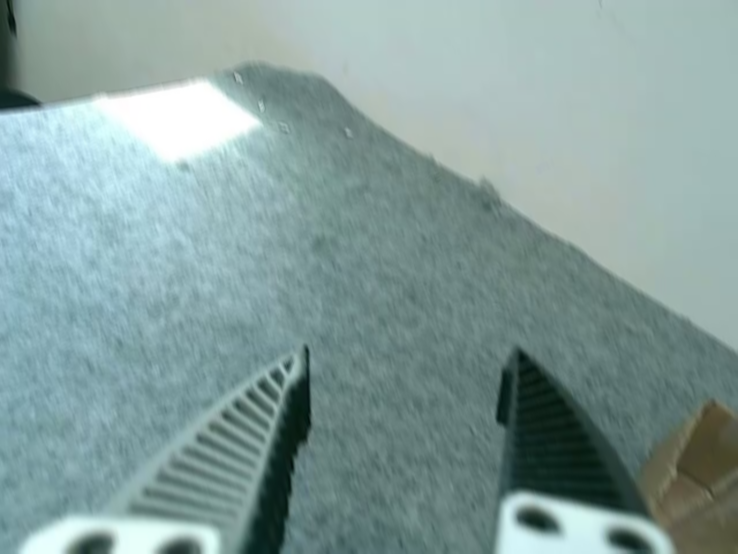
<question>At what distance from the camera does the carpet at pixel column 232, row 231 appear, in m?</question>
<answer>About 0.368 m</answer>
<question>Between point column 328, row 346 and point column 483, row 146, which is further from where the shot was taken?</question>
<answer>Point column 483, row 146</answer>
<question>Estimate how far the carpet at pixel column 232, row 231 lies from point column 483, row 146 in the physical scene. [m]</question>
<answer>About 0.305 m</answer>
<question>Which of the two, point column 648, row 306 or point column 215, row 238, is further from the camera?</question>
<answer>Point column 648, row 306</answer>
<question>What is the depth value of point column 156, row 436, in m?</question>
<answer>About 0.255 m</answer>
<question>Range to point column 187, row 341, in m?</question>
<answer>About 0.298 m</answer>
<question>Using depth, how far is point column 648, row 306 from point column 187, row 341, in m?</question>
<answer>About 0.397 m</answer>
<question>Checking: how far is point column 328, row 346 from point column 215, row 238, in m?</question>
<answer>About 0.112 m</answer>
